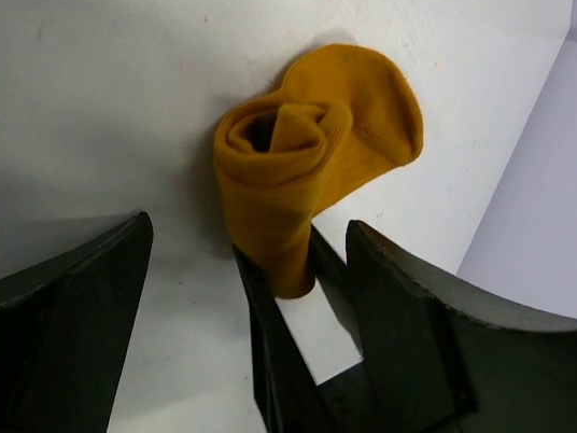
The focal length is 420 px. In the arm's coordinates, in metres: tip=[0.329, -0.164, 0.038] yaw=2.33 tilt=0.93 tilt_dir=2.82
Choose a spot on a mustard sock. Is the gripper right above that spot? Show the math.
Mustard sock: at (342, 112)
Going straight down, the gripper lands at: (214, 210)
Gap right in the image ≈ 0.048 m
Gap up in the image ≈ 0.032 m
Image right, in the arm's axes = (cos(yaw), sin(yaw)) = (cos(2.33), sin(2.33)) = (-0.688, 0.725)
Image up, in the arm's axes = (-sin(yaw), cos(yaw)) = (-0.725, -0.688)
Move = gap right × image right + gap up × image up = 0.048 × (-0.688, 0.725) + 0.032 × (-0.725, -0.688) = (-0.056, 0.013) m
Goal = tip + move = (0.329, -0.164) + (-0.056, 0.013) = (0.273, -0.151) m
Length of the move = √((-0.056)² + 0.013²) = 0.057 m
Lined up (within 0.02 m)? 0.057 ≥ 0.02, so no
